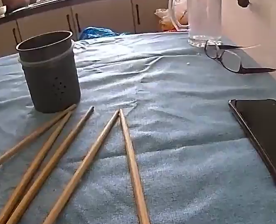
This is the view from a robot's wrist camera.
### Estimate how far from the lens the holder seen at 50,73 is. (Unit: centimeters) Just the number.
32

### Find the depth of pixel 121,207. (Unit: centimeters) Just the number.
20

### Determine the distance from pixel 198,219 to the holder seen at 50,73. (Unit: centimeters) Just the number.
26

